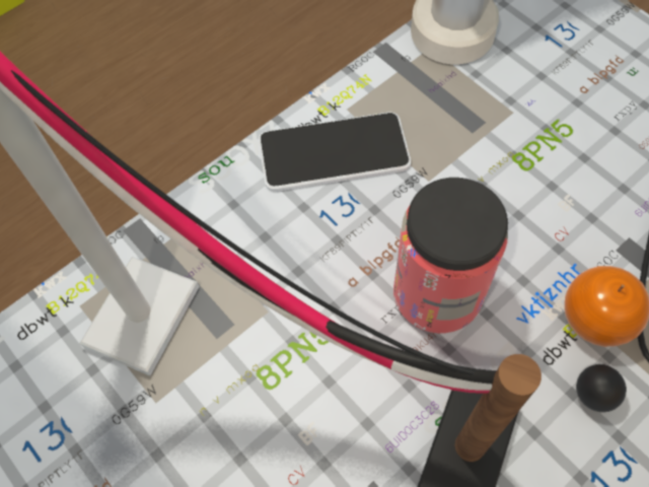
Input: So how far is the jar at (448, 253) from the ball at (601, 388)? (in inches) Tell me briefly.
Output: Somewhere around 7.2 in.
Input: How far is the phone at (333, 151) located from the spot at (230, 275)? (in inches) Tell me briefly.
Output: About 12.0 in, straight-line.
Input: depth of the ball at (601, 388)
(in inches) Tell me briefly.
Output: That's 23.2 in.
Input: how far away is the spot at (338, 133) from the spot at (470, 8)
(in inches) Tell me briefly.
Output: Roughly 7.4 in.
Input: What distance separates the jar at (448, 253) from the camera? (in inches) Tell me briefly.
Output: I'd estimate 21.0 in.
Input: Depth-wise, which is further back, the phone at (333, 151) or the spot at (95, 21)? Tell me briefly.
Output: It would be the spot at (95, 21).
